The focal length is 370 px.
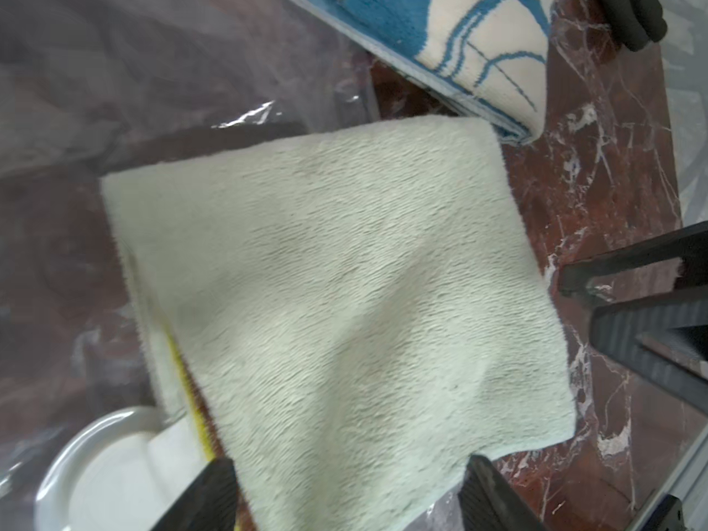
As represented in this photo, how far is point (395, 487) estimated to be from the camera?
0.489 feet

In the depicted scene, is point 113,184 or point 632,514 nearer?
point 113,184

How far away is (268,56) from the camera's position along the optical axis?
186 millimetres

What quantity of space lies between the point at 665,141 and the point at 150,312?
1.782ft

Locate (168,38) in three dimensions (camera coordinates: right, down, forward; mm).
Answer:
(-82, -94, 163)

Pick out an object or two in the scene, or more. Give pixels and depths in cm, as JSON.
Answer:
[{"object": "round white valve cap", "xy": [96, 487], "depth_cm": 14.7}]

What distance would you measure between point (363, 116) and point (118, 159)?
127mm

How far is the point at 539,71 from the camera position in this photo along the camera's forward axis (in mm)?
250

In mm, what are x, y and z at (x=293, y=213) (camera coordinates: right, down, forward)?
(-26, -21, 159)

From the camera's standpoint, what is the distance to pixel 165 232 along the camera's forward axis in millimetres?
142

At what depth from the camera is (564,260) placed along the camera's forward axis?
319 mm

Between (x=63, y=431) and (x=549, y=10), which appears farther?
(x=549, y=10)

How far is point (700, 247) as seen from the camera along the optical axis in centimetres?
19.4

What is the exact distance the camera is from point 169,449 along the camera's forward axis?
0.519 ft

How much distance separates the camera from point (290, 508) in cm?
14.5

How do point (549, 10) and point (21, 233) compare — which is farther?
point (549, 10)

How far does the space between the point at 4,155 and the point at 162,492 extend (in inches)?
5.49
